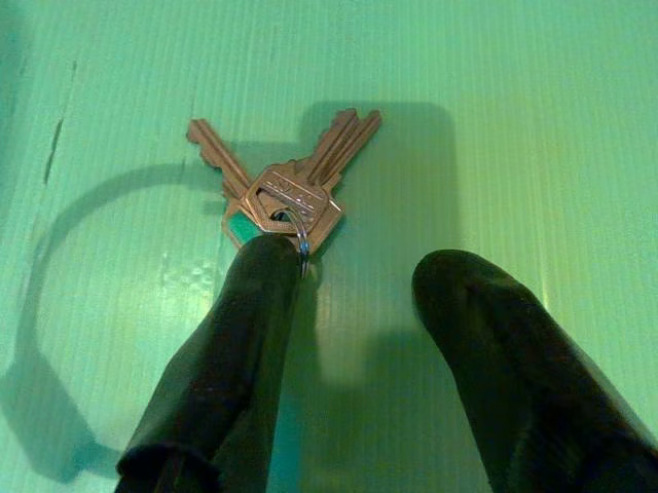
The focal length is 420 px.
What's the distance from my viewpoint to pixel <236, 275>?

Maybe 8.6 centimeters.

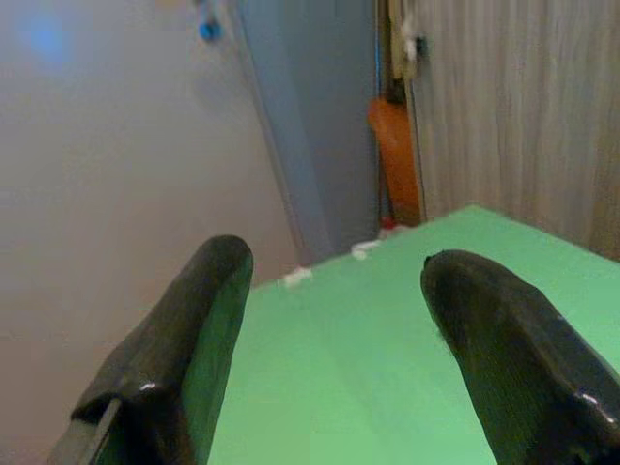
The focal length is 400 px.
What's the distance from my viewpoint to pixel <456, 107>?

Maybe 76.2 centimeters.

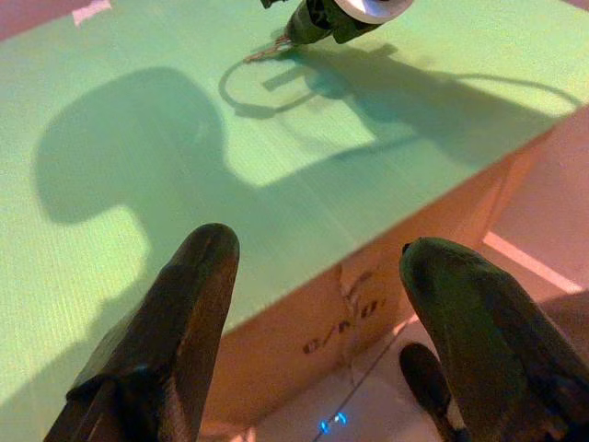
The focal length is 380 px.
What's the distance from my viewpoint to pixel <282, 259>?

Maybe 23.3 centimeters.

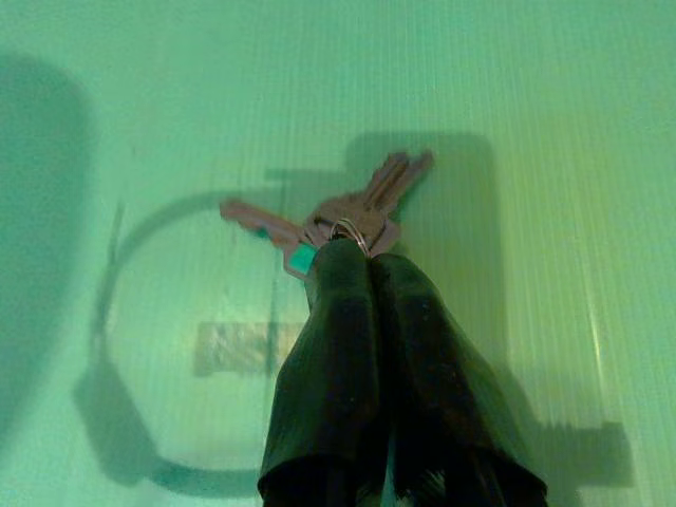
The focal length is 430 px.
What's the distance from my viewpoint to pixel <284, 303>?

Maybe 11.9 centimeters.

